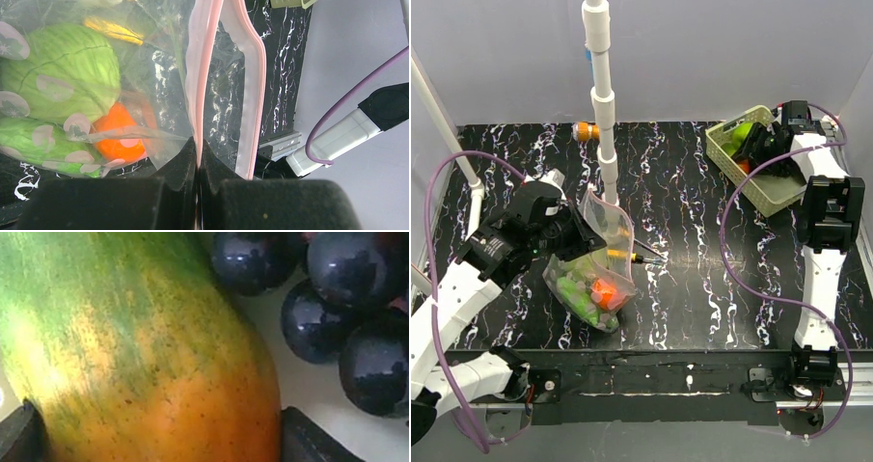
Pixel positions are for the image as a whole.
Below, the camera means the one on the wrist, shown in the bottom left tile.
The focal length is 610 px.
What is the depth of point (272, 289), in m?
0.130
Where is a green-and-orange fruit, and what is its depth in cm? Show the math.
Position in the image: (133, 333)
Edges: (14, 388), (210, 267)
Apparent size = √((210 - 14)² + (388 - 267)²) = 230 px
True size ≈ 4.9 cm
Distance = focal length × true size / apparent size = 610 × 4.9 / 230 = 13.0 cm
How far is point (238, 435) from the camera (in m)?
0.118
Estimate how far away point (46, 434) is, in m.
0.125
